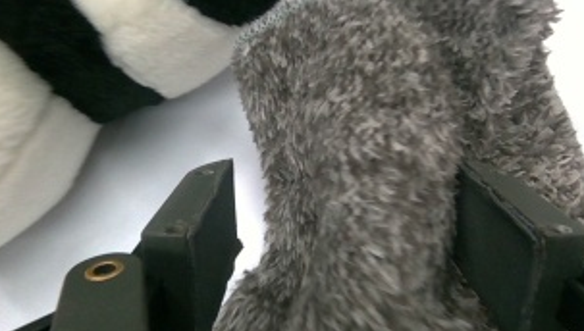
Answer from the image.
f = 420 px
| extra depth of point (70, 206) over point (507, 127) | 95 millimeters |
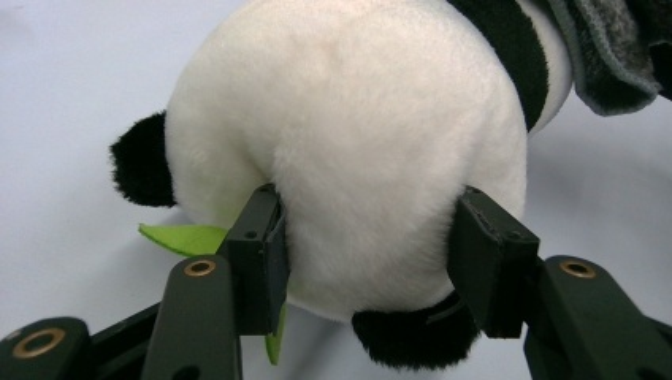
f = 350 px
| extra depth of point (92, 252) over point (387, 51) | 63 millimeters |
